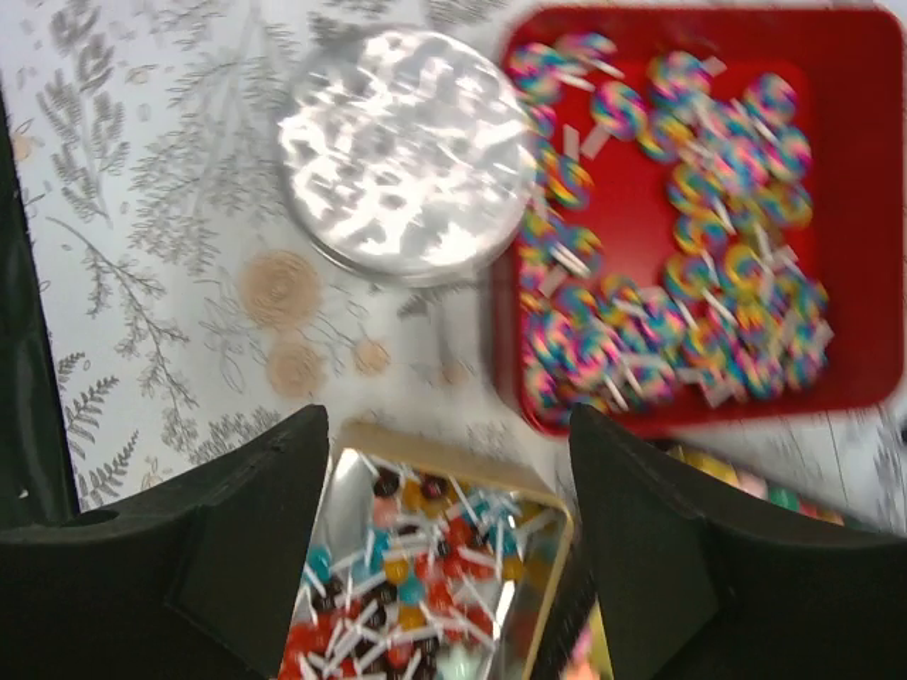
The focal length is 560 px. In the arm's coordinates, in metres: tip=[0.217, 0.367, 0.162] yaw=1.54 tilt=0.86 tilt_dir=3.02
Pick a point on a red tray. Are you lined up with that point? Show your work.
Red tray: at (839, 57)
Where the gripper would land if lowered straight down: (425, 377)
Error right in the picture ≈ 0.200 m
Error up in the picture ≈ 0.157 m
Picture right, in the arm's axes = (cos(yaw), sin(yaw)) = (cos(1.54), sin(1.54)) = (0.031, 1.000)
Picture up, in the arm's axes = (-sin(yaw), cos(yaw)) = (-1.000, 0.031)
Move = error right × picture right + error up × picture up = 0.200 × (0.031, 1.000) + 0.157 × (-1.000, 0.031) = (-0.151, 0.205) m
Goal = tip + move = (0.217, 0.367) + (-0.151, 0.205) = (0.066, 0.572) m
Distance to move = √((-0.151)² + 0.205²) = 0.255 m
Lined up (within 0.02 m)? 0.255 ≥ 0.02, so no
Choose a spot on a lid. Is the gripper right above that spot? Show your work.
Lid: at (407, 166)
Where the gripper would land if lowered straight down: (425, 377)
Error right in the picture ≈ -0.010 m
Error up in the picture ≈ 0.077 m
Picture right, in the arm's axes = (cos(yaw), sin(yaw)) = (cos(1.54), sin(1.54)) = (0.031, 1.000)
Picture up, in the arm's axes = (-sin(yaw), cos(yaw)) = (-1.000, 0.031)
Move = error right × picture right + error up × picture up = -0.010 × (0.031, 1.000) + 0.077 × (-1.000, 0.031) = (-0.077, -0.008) m
Goal = tip + move = (0.217, 0.367) + (-0.077, -0.008) = (0.140, 0.359) m
Distance to move = √((-0.077)² + (-0.008)²) = 0.077 m
Lined up (within 0.02 m)? 0.077 ≥ 0.02, so no
